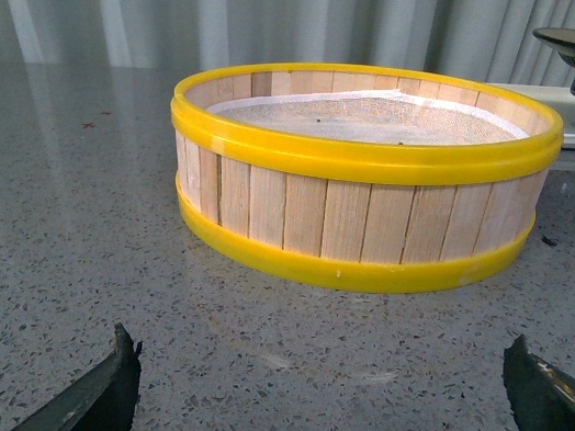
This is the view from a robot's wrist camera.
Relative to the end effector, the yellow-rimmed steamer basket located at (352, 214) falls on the right.
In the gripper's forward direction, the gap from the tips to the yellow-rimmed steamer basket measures 3.6 inches.
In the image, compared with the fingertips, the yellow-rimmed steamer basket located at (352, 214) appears higher.
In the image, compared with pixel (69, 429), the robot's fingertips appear higher.
